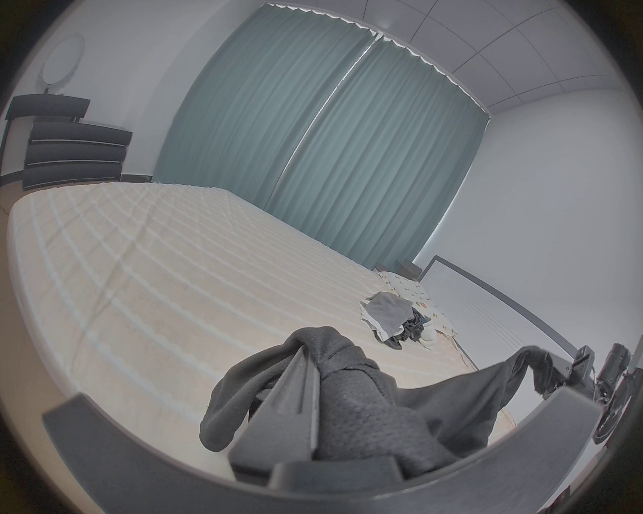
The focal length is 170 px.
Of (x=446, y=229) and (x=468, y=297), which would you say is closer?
(x=468, y=297)

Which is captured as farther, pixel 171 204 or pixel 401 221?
pixel 401 221

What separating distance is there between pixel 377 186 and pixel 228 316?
1725mm

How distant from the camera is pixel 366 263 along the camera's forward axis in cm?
189.0

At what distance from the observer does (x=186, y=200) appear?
0.705m

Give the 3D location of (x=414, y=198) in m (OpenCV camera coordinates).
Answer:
(1.000, -0.619, 1.658)

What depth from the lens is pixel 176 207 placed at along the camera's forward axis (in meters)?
0.586

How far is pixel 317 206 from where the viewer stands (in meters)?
1.707

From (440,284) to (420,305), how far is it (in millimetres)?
480

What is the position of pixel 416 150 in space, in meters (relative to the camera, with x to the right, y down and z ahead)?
(0.993, -1.110, 1.492)

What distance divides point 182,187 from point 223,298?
869mm

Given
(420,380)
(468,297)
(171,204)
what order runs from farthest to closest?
(468,297), (171,204), (420,380)

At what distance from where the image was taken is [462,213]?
1.389 m

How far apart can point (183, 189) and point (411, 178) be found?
6.388ft

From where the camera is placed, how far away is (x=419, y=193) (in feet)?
5.369

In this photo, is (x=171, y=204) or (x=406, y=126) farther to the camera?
(x=406, y=126)

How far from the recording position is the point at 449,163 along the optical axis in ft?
4.956

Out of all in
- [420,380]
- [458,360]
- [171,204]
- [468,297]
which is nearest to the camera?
[420,380]

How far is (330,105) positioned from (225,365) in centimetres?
203.8

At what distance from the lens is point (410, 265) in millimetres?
1771

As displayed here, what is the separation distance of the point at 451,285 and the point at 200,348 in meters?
1.547

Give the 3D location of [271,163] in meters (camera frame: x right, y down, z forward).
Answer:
(-0.488, -0.925, 1.570)

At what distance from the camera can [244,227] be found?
32.65 inches
